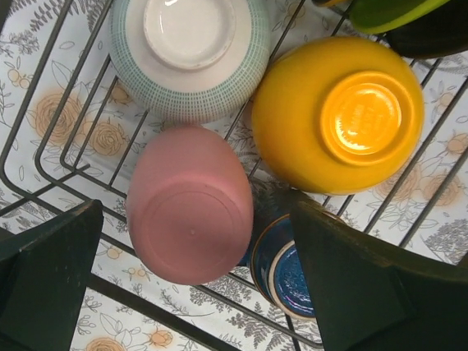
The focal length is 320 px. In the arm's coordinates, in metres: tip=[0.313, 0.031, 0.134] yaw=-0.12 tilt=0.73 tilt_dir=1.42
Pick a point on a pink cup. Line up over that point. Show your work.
Pink cup: at (190, 199)
Spot straight below the gripper: (195, 208)
Gap right in the image ≈ -0.003 m
Gap up in the image ≈ 0.008 m
Image right, in the arm's axes = (cos(yaw), sin(yaw)) = (cos(-0.12), sin(-0.12)) = (0.993, -0.120)
Image up, in the arm's axes = (-sin(yaw), cos(yaw)) = (0.120, 0.993)
Move = gap right × image right + gap up × image up = -0.003 × (0.993, -0.120) + 0.008 × (0.120, 0.993) = (-0.002, 0.008) m
Target = tip + move = (0.313, 0.031) + (-0.002, 0.008) = (0.311, 0.039) m
Length of the move = √((-0.002)² + 0.008²) = 0.008 m
Lined up already (within 0.02 m)? 0.008 < 0.02, so yes
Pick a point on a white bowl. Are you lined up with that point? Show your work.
White bowl: at (191, 33)
Spot straight below the gripper: (195, 208)
Gap right in the image ≈ -0.002 m
Gap up in the image ≈ 0.085 m
Image right, in the arm's axes = (cos(yaw), sin(yaw)) = (cos(-0.12), sin(-0.12)) = (0.993, -0.120)
Image up, in the arm's axes = (-sin(yaw), cos(yaw)) = (0.120, 0.993)
Move = gap right × image right + gap up × image up = -0.002 × (0.993, -0.120) + 0.085 × (0.120, 0.993) = (0.008, 0.085) m
Target = tip + move = (0.313, 0.031) + (0.008, 0.085) = (0.321, 0.116) m
Length of the move = √(0.008² + 0.085²) = 0.085 m
Lined up (within 0.02 m)? 0.085 ≥ 0.02, so no
